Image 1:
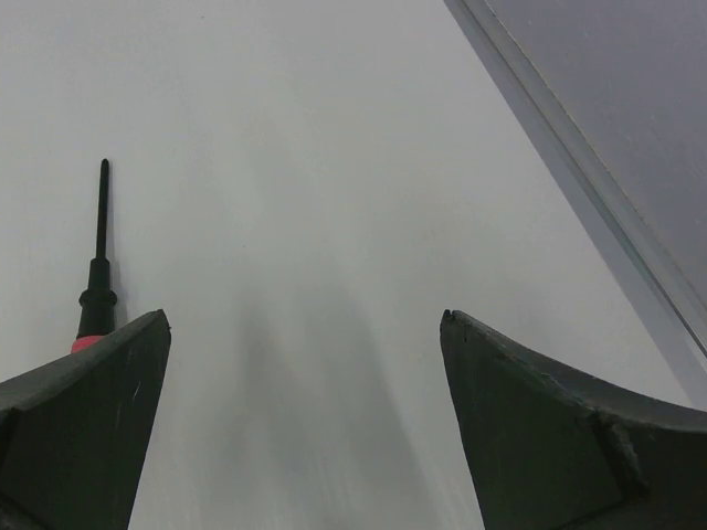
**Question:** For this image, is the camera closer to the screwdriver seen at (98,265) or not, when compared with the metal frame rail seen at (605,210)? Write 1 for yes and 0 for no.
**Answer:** 1

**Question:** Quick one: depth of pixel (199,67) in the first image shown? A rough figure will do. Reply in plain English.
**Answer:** Depth: 29 cm.

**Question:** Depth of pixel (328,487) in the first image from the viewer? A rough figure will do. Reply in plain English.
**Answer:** It's about 19 cm away.

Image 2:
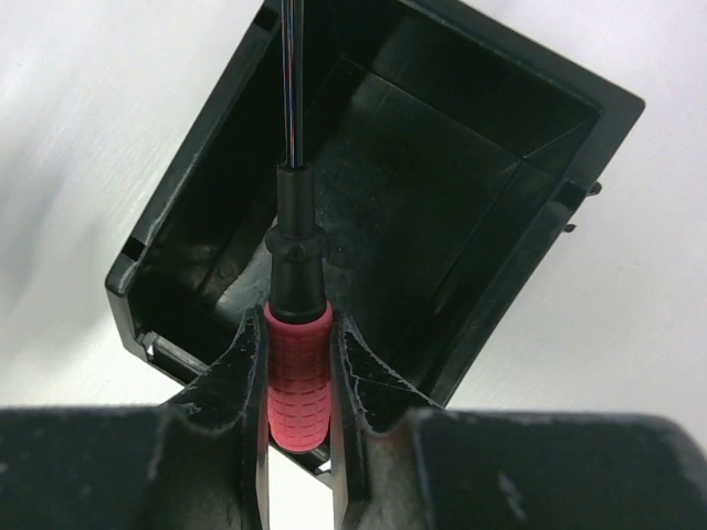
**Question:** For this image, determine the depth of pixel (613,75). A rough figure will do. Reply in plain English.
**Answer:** Somewhere near 23 cm.

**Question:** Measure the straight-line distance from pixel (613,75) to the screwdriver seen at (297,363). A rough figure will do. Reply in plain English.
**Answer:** Approximately 20 cm.

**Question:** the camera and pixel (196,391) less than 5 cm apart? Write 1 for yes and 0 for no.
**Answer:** 0

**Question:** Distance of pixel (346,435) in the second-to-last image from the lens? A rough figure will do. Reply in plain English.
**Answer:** Approximately 20 cm.

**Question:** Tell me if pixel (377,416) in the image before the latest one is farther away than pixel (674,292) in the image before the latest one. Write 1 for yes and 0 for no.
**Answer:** 0

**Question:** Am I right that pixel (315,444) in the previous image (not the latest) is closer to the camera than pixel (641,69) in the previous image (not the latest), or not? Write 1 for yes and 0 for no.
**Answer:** 1

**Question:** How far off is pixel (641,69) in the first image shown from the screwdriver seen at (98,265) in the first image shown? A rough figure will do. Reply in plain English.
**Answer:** roughly 32 cm

